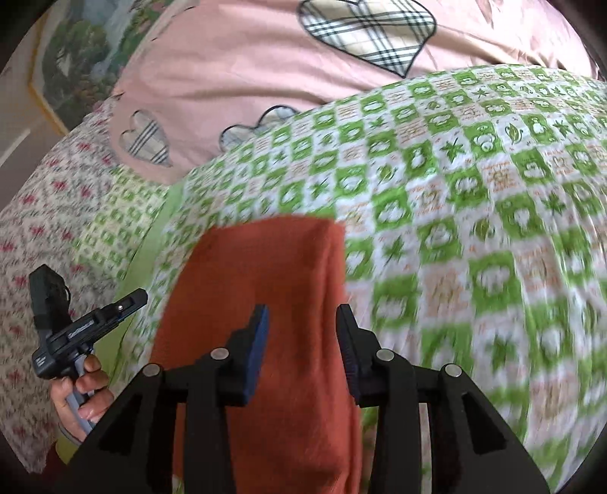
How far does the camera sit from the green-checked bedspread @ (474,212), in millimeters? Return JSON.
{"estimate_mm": 158}

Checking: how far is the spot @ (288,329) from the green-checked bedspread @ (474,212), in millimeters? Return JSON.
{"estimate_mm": 180}

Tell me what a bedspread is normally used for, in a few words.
Covering a bed

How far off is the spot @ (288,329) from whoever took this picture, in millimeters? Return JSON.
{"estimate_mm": 158}

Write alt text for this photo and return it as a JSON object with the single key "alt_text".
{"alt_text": "A black two-fingered gripper over a folded reddish-orange cloth on a green and white patterned bedspread, with a hand holding another device at the left."}

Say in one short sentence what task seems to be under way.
Someone seems to be using hand-held grippers to handle or fold a cloth on a bed.

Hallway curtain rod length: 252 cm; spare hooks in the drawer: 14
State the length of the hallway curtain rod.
252 cm

